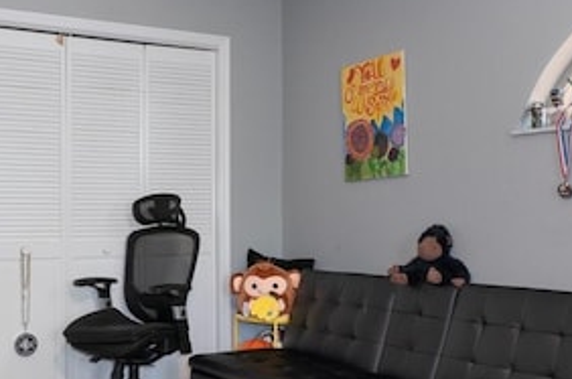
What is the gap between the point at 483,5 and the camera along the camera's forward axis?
143 inches

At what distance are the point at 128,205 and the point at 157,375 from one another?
1.03 metres

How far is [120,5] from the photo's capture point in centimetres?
434

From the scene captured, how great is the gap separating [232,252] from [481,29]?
198 centimetres

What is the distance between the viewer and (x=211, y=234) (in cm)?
470

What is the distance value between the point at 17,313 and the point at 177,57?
1755 millimetres

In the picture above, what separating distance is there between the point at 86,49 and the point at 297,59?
1.32 meters

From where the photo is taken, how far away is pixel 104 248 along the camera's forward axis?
4308mm

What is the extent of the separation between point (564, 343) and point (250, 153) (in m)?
2.39

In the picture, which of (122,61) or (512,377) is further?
(122,61)

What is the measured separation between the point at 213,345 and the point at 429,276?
161 centimetres

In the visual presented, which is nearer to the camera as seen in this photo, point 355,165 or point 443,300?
point 443,300

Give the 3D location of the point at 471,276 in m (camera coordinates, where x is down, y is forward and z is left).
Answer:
(0.40, 3.68, -0.84)

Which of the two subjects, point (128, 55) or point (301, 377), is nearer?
point (301, 377)

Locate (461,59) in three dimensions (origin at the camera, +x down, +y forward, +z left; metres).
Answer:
(-0.60, 3.72, -0.80)

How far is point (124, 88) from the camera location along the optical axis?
440 cm

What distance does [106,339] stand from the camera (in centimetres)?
372

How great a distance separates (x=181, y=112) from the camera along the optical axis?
4605 millimetres

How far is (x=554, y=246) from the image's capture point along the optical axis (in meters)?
3.33

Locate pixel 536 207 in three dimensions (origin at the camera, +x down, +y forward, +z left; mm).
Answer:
(77, 3395, -1038)

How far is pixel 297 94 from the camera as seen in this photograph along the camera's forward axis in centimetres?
483
